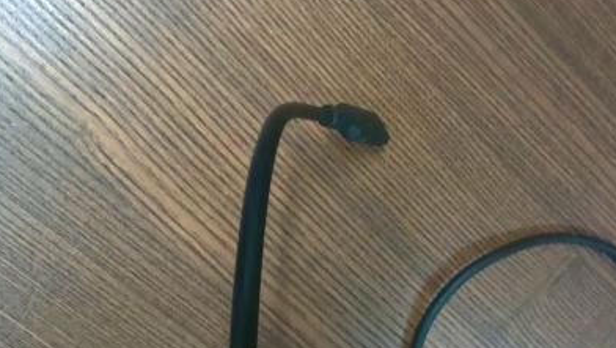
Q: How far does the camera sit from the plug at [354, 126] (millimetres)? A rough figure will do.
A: 178
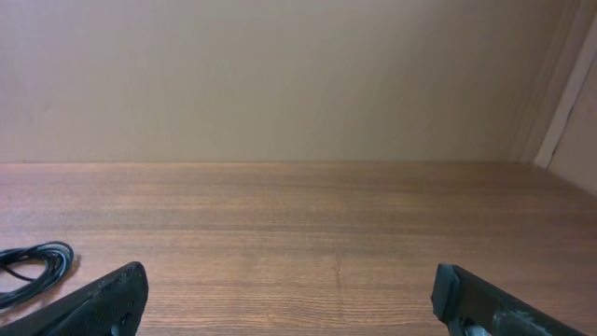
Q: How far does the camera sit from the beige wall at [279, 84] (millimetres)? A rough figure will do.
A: 563
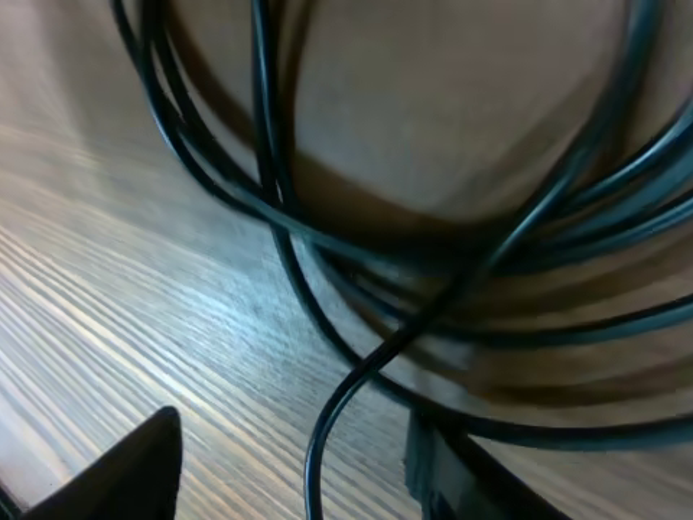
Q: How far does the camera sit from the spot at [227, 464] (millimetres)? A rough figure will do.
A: 159
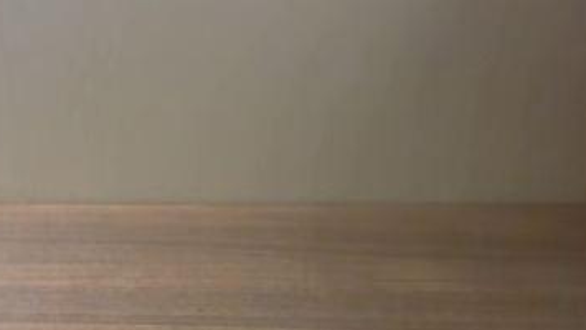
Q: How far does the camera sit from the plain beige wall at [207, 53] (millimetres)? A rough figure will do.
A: 564
